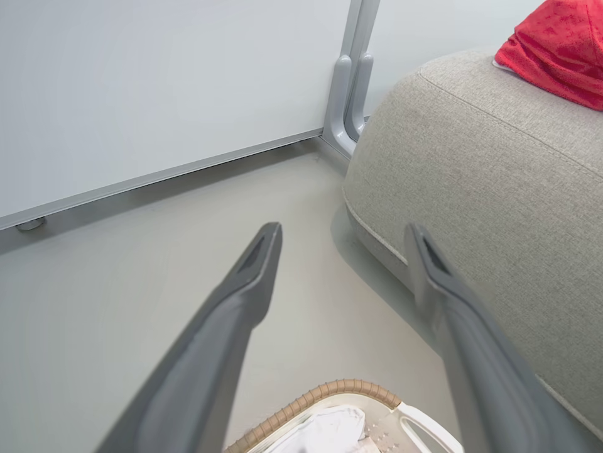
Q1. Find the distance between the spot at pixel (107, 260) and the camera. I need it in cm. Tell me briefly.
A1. Measured from the camera, the spot at pixel (107, 260) is 48.8 cm away.

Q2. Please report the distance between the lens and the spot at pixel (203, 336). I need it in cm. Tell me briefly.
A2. The range from the camera to the spot at pixel (203, 336) is 6.6 cm.

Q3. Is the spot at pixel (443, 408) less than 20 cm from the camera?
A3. no

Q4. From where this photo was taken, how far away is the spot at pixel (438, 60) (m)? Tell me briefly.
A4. The spot at pixel (438, 60) lies at roughly 0.364 m from the camera.

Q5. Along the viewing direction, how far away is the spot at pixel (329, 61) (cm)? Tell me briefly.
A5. In this image, the depth of the spot at pixel (329, 61) is roughly 58.1 cm.

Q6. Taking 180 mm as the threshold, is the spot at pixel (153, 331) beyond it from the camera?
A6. yes

